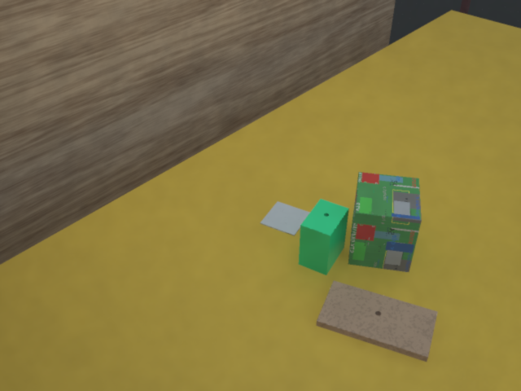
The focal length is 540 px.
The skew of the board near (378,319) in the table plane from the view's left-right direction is 23°.
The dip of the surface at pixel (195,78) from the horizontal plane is 90°.
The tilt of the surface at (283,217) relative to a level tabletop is 0°.
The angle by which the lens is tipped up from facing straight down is 51°.
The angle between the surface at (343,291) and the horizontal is 0°.
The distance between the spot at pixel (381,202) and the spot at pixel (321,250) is 102 mm.
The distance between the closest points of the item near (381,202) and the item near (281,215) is 66 mm.
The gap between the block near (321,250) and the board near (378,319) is 19 mm.
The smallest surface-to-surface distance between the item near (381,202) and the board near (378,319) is 44 mm.
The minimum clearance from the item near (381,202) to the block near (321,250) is 8 mm.
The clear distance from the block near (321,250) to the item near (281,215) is 31 mm.
